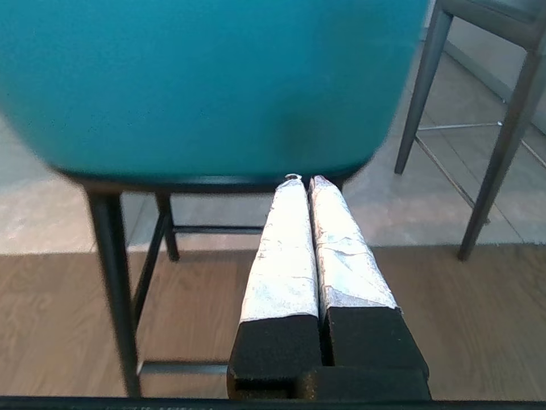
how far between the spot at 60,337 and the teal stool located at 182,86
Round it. 78cm
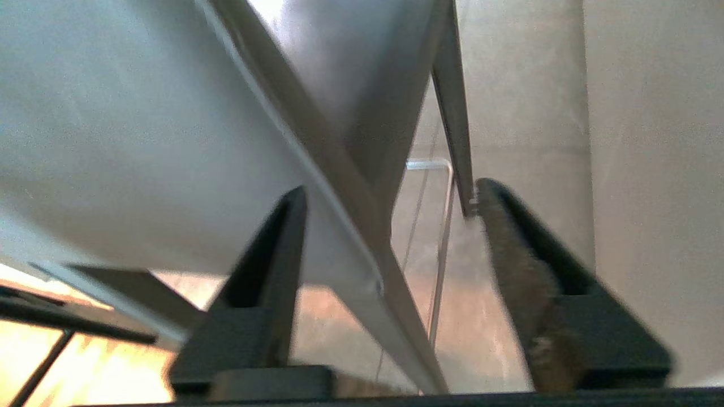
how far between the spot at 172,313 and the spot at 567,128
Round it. 92cm
